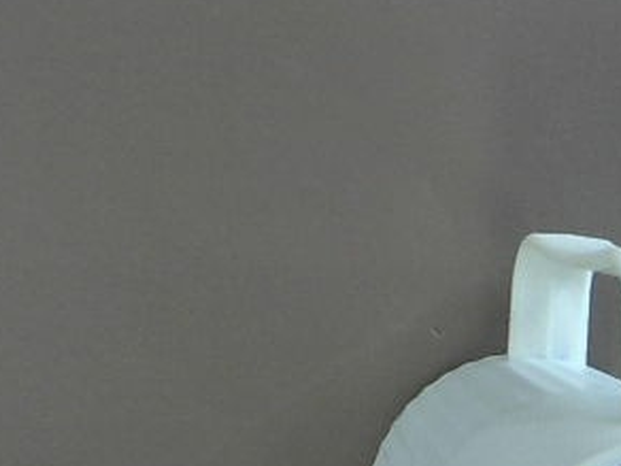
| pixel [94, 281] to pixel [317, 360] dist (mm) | 56 |
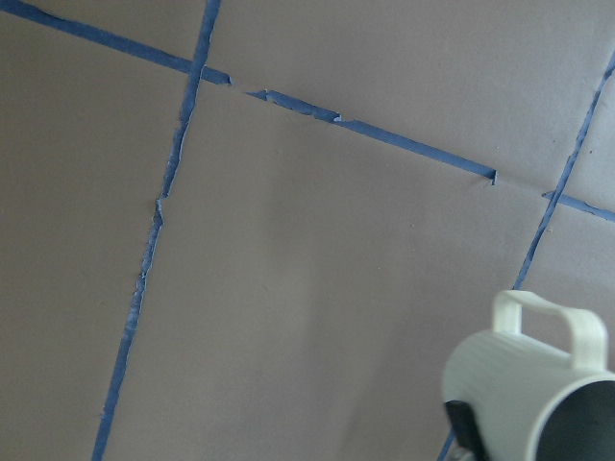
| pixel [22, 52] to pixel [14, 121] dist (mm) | 48 |
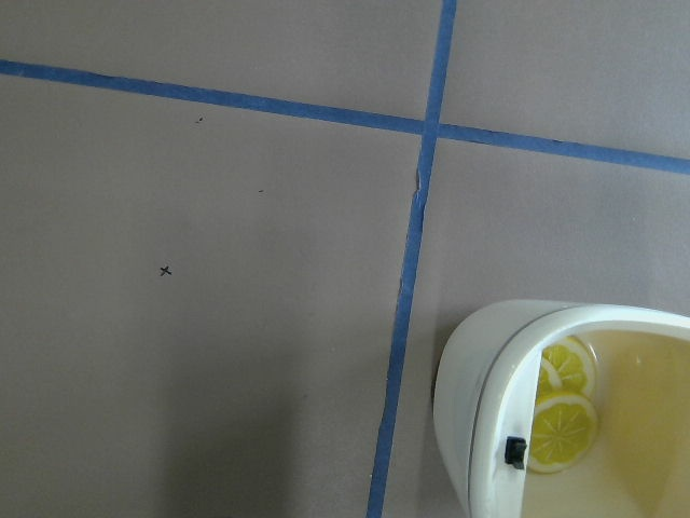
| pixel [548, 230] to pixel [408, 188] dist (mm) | 102 |
